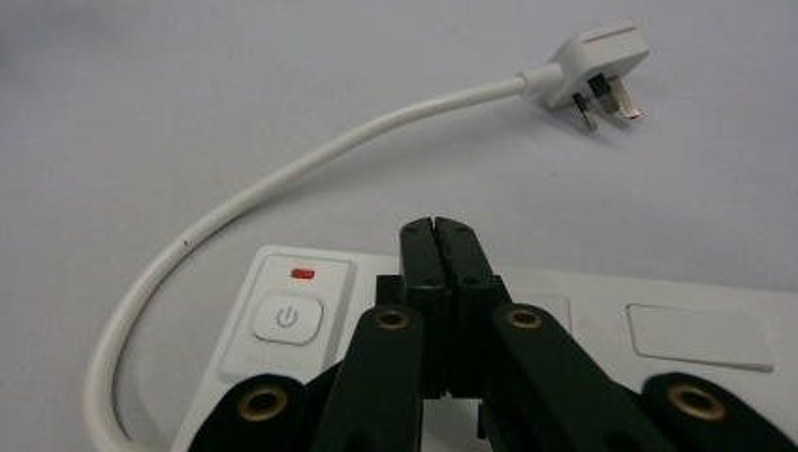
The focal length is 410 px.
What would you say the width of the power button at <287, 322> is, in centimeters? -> roughly 1.2 cm
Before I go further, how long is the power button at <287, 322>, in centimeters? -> It's 1.7 cm long.
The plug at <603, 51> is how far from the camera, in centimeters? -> About 16.2 cm.
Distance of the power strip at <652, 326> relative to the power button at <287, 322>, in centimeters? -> I'd say 9.2 cm.
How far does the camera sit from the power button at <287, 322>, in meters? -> The power button at <287, 322> sits about 0.106 m away.
